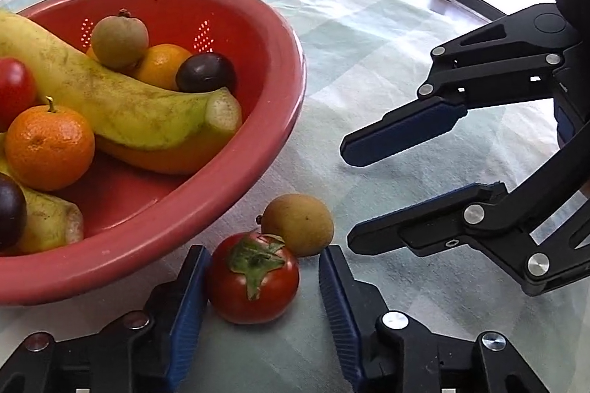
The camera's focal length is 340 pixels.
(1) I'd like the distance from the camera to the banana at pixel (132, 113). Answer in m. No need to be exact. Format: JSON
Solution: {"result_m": 0.14}
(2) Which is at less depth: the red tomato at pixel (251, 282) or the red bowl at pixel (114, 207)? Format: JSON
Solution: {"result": "red tomato"}
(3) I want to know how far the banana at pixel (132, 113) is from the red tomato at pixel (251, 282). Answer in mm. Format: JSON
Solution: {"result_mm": 87}
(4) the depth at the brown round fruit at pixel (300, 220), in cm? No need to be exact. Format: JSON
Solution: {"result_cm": 12}
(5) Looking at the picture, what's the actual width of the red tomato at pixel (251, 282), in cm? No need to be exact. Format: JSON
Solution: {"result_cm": 3}
